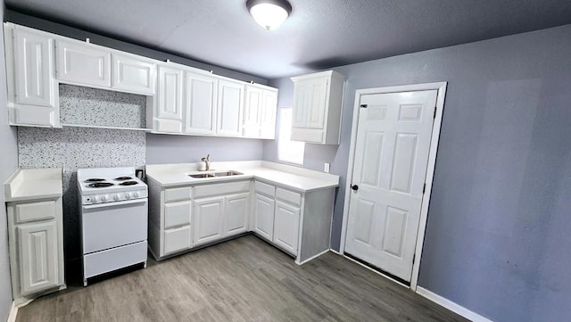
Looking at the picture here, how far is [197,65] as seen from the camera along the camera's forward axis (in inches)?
128

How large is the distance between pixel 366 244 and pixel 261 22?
259 cm

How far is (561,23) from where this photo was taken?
5.56 ft

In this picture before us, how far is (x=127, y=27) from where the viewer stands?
89.5 inches

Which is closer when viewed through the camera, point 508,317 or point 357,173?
point 508,317

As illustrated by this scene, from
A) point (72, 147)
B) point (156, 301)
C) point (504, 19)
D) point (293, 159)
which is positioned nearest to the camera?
point (504, 19)

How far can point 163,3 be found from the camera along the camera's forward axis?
1.78 m

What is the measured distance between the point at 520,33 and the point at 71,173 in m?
4.29

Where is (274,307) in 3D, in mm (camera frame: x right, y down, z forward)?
(-99, 1295, 2111)

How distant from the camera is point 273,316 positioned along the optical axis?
2006mm

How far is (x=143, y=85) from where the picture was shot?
8.53 feet

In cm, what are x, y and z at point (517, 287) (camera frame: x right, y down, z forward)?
(187, 102, 192)

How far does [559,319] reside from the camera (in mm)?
1756

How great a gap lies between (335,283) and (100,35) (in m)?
3.61

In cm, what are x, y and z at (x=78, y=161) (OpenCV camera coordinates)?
(-219, 0, 253)

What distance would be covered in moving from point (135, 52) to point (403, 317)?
3880mm

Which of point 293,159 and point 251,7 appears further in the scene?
point 293,159

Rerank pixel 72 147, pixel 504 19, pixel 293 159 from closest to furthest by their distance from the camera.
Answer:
pixel 504 19, pixel 72 147, pixel 293 159

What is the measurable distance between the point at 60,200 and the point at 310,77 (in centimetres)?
280

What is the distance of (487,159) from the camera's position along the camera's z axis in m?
2.04

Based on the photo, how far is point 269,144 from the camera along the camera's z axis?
4.16m

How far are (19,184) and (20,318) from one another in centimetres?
107

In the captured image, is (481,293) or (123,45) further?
(123,45)
